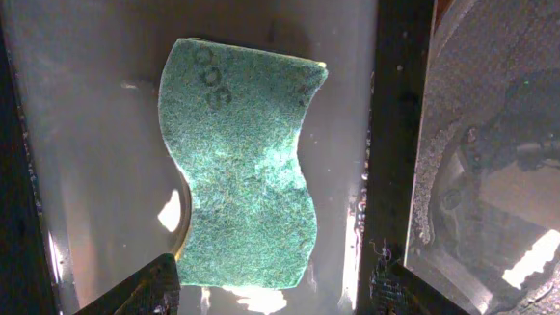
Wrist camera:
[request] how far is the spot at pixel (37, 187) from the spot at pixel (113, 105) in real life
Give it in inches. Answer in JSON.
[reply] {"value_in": 2.2}
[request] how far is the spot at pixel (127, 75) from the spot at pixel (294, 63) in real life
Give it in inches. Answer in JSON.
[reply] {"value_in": 3.1}
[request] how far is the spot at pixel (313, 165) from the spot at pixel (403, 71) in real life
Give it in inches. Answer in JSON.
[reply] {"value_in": 2.6}
